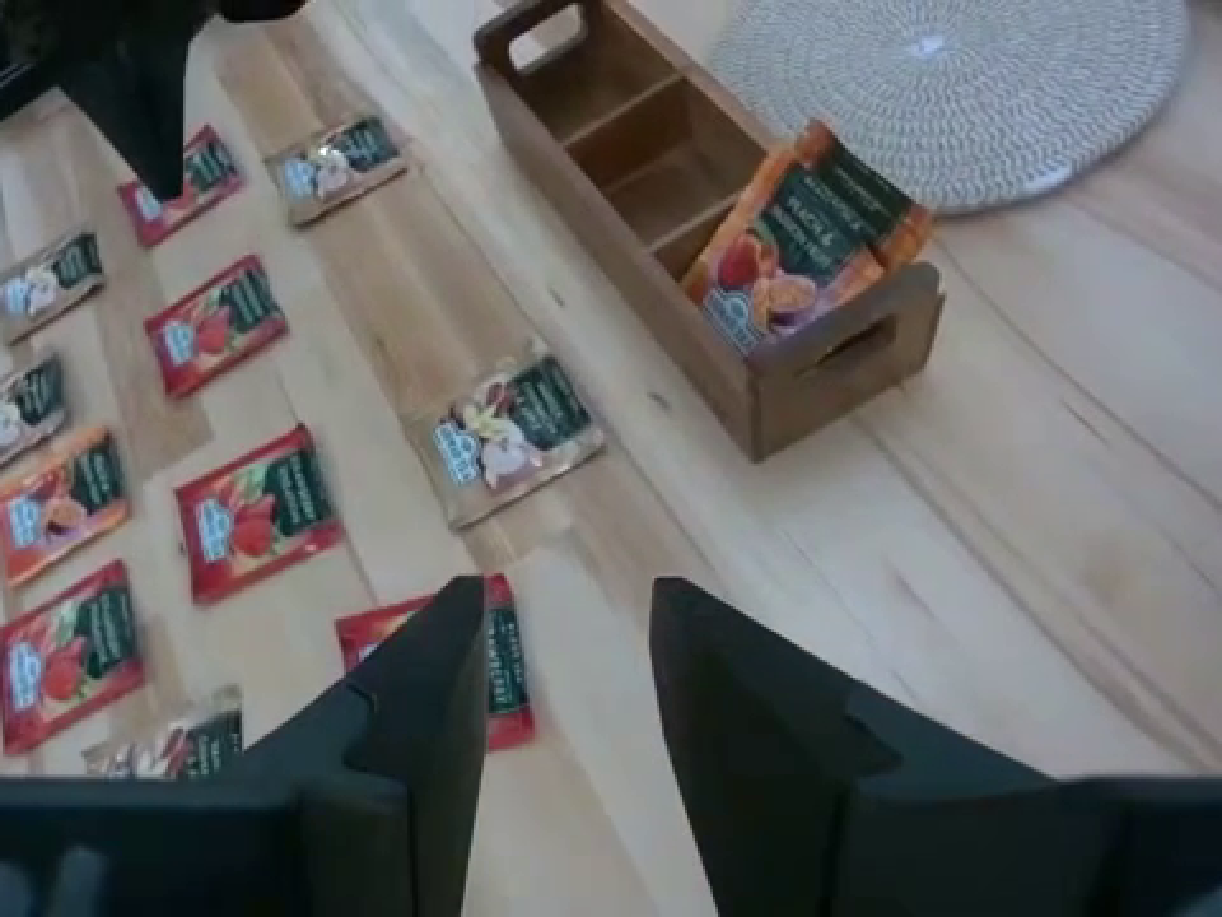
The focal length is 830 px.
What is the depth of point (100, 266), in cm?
51.3
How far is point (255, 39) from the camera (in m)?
0.575
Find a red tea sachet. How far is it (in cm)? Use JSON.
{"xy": [67, 658], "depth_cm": 38.4}
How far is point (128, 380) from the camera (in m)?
0.462
